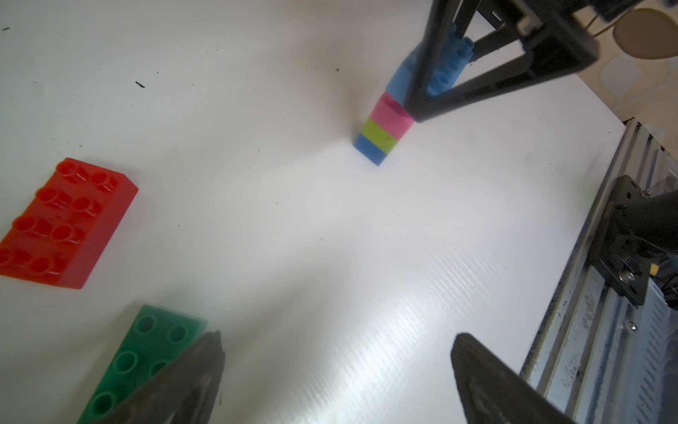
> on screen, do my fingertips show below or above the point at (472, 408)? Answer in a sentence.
The fingertips appear above the point at (472, 408) in the photo.
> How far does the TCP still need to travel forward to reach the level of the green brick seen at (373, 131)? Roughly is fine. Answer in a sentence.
For the fingertips to be even with the green brick seen at (373, 131), the arm must advance 0.15 m.
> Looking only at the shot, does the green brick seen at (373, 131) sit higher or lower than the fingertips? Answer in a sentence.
The green brick seen at (373, 131) is higher in the shot.
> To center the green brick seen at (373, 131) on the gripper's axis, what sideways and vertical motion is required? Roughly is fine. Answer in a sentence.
In the gripper's frame, pointing the fingers straight at the green brick seen at (373, 131) calls for a shift of 0.03 m to the right and 0.05 m up.
